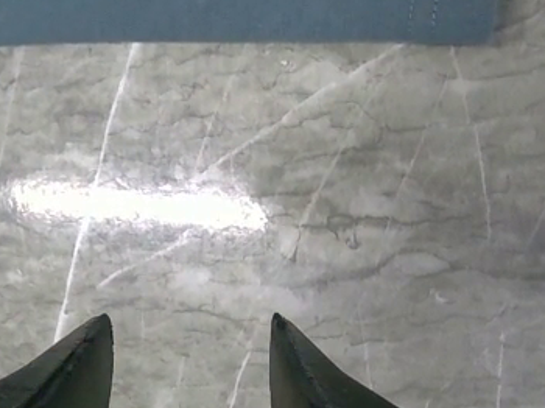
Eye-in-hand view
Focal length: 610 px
What's the z-distance of the spot at (527, 242) from the camera (mm)? 192
Tell me the distance from the viewpoint to the spot at (243, 309). (Unit: mm) 218
what is distance of the spot at (453, 390) to the camera
(Unit: mm) 209
Would you say the spot at (229, 313) lies more than 300 mm from where the camera is? No
In three-dimensional space, how far apart are the spot at (229, 313) and the spot at (362, 259) (mm)? 52
Estimate depth: the spot at (83, 89). (Unit: mm) 209
